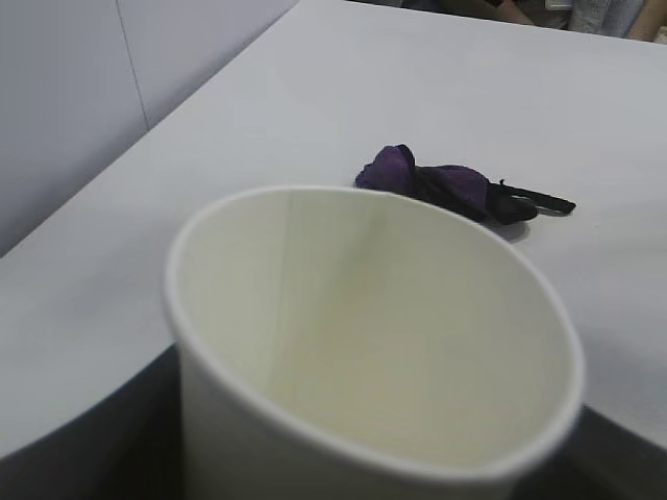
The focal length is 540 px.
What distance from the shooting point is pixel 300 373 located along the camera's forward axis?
0.481 feet

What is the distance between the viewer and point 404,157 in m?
0.437

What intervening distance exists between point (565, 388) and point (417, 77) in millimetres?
585

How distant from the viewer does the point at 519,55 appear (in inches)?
26.89

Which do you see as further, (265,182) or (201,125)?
(201,125)

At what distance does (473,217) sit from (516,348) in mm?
295

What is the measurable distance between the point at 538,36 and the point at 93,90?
1.857 feet

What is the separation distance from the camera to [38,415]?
297mm

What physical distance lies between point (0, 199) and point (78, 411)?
7.69 inches

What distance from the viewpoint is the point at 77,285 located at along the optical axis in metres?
0.371

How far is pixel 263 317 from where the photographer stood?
12.9 cm

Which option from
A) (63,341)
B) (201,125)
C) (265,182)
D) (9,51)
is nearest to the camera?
(63,341)

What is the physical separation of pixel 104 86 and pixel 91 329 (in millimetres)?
242

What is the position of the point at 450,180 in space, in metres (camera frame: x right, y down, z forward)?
(0.084, -0.042, 0.408)

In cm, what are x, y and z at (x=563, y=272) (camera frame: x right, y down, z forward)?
(16.0, 2.6, 38.8)

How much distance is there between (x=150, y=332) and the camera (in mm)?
341

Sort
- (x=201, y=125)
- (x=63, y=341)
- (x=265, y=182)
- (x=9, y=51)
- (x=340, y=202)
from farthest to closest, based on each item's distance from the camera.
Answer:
(x=201, y=125), (x=265, y=182), (x=9, y=51), (x=63, y=341), (x=340, y=202)

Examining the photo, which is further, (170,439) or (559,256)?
(559,256)

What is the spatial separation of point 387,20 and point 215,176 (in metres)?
0.435

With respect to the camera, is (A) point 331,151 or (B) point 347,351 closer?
(B) point 347,351

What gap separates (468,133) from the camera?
529 millimetres

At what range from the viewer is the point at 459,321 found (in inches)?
4.63

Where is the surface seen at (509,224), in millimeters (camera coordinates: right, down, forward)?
(133, -9, 424)
